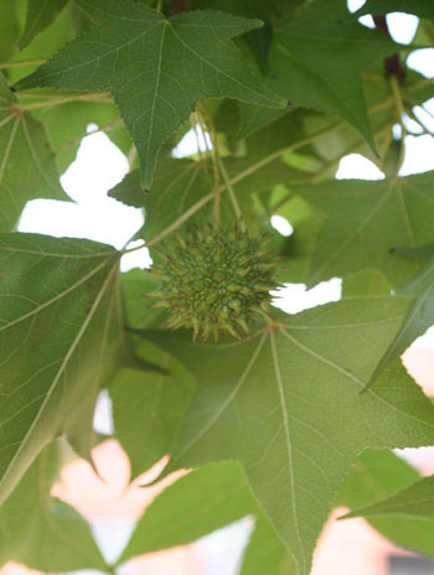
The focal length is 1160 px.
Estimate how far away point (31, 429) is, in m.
0.30
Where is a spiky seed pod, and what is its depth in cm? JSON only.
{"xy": [215, 280], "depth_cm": 30.8}
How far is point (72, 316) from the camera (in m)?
0.31
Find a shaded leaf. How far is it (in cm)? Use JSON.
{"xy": [196, 191], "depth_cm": 33.4}
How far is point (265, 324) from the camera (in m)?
0.33
